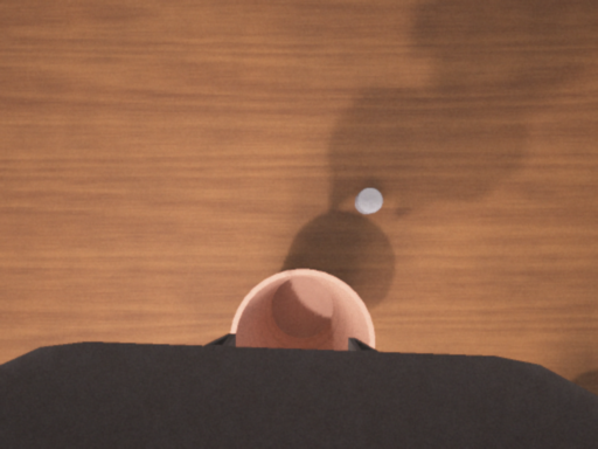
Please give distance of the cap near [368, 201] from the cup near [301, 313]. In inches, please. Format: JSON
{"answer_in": 4.5}
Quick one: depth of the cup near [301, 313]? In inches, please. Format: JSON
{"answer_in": 10.9}
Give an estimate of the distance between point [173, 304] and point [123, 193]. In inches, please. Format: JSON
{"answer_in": 4.3}
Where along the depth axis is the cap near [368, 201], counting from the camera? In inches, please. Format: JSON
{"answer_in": 10.6}
